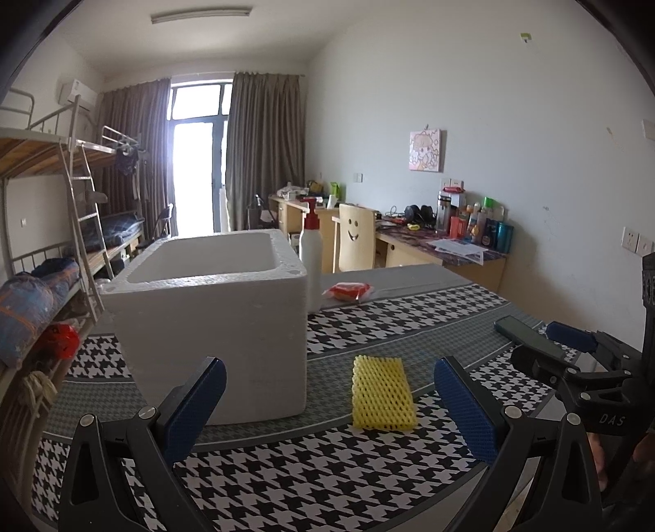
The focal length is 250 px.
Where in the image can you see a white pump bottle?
(311, 254)

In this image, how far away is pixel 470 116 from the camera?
104.9 cm

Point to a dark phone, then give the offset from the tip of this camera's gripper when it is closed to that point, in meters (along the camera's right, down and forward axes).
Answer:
(528, 336), offset (0.377, 0.062, 0.230)

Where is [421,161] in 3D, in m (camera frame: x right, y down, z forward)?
(0.631, -0.851, 1.513)

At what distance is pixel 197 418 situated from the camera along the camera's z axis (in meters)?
0.07

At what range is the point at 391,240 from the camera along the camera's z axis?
1.08 metres

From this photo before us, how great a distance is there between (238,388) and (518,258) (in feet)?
4.38

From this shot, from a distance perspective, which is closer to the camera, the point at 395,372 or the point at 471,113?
the point at 395,372

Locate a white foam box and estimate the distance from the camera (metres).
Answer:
(213,315), 0.169 metres

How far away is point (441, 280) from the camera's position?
2.079 ft

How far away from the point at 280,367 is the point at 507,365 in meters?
0.34

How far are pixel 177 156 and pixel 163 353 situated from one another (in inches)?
155.77

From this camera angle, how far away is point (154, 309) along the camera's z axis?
151 mm

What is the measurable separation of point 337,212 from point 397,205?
1.553 feet

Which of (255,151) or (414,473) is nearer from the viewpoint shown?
(414,473)

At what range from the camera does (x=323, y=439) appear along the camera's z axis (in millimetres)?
218

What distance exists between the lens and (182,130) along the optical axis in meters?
2.75

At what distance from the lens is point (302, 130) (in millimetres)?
3346

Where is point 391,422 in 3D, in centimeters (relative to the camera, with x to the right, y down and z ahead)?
(6.4, 14.1, 22.7)

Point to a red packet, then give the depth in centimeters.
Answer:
(348, 291), 49.3 centimeters

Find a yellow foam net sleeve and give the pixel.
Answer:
(383, 394)
